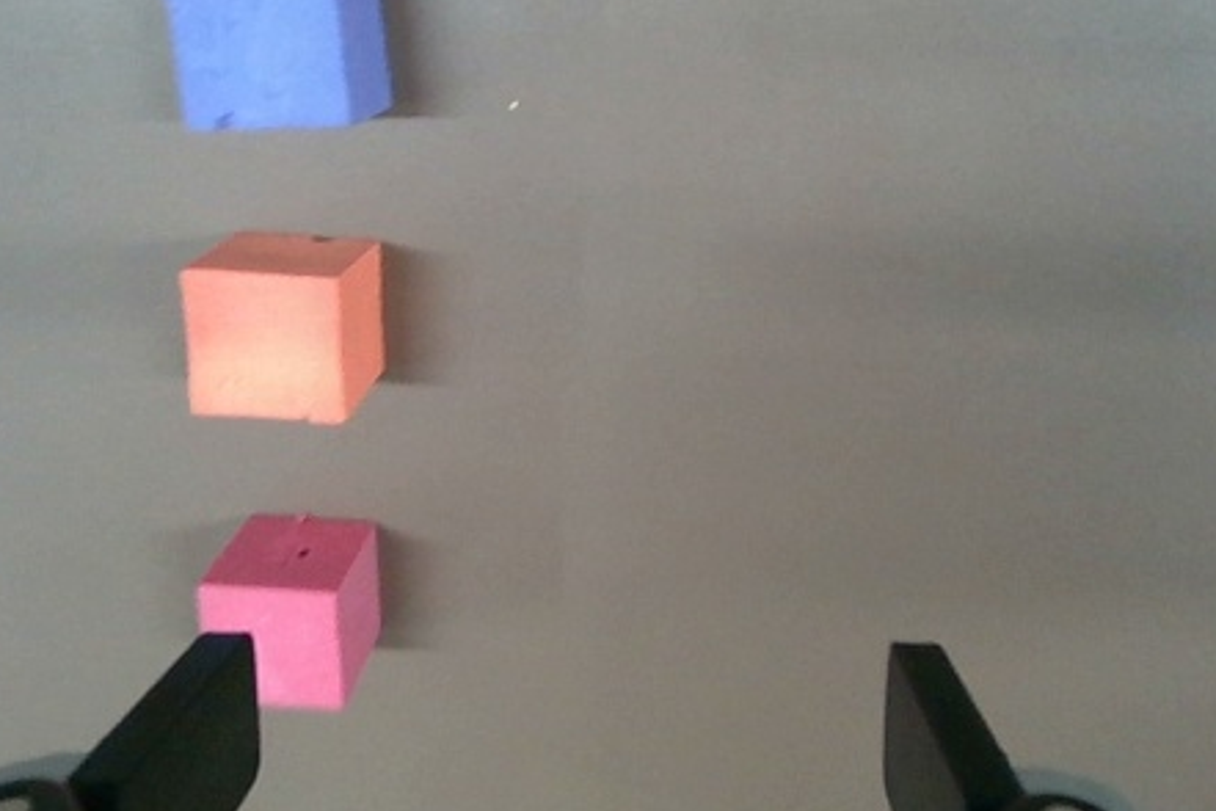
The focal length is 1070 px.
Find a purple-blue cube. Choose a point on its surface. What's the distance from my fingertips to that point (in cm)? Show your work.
Where the fingertips would meet: at (573, 702), depth ≈ 16.4 cm
Purple-blue cube: at (279, 39), depth ≈ 37.8 cm
Forward = object depth − fingertip depth = 37.8 − 16.4 = 21.4 cm
Right of the fingertips ≈ -11.7 cm
Down from the fingertips ≈ -15.4 cm
Distance = √(forward² + right² + down²) = √(21.4² + (-11.7)² + (-15.4)²) = 28.8 cm
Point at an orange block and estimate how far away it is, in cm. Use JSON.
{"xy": [285, 340], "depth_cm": 41.1}
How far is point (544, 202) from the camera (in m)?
0.451
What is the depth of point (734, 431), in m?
0.478
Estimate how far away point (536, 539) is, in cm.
49.9
